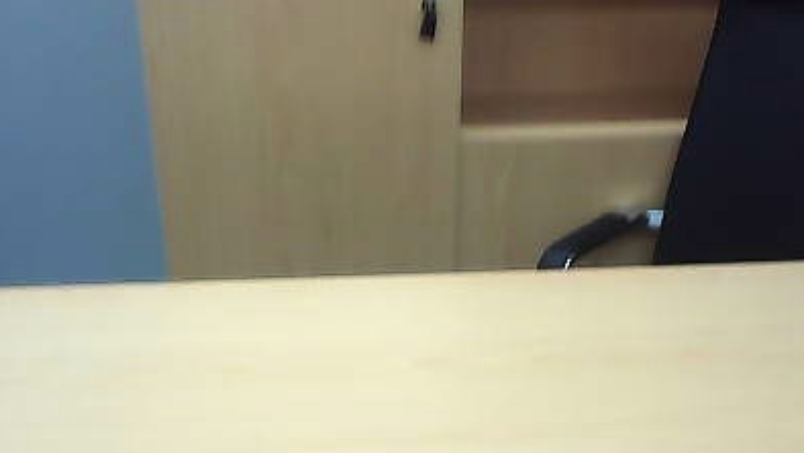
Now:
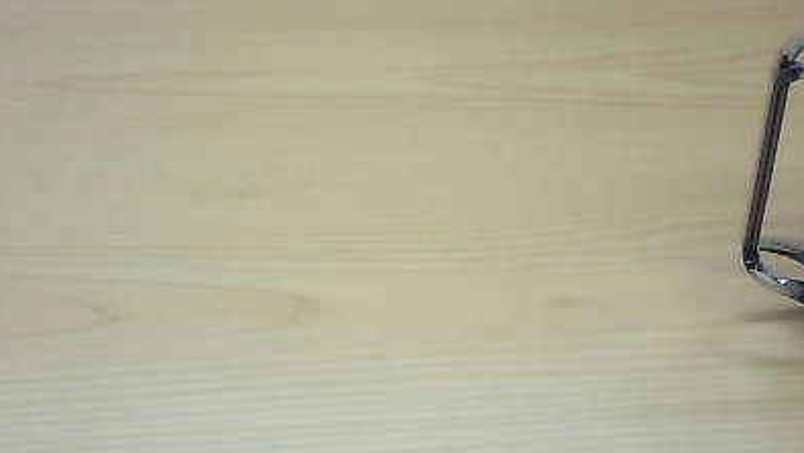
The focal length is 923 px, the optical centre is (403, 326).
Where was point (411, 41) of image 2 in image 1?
out of view
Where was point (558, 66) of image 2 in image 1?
out of view
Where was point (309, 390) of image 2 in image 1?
out of view
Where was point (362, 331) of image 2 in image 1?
out of view
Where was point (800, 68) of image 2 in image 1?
out of view
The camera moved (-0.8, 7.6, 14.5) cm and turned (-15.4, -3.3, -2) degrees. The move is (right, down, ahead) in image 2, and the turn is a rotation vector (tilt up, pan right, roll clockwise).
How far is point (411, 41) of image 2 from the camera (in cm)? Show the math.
Same point in image 1: out of view, so can't triangulate
Estimated depth ≈ 51.4 cm
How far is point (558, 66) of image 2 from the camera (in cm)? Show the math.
Same point in image 1: out of view, so can't triangulate
Estimated depth ≈ 48.9 cm
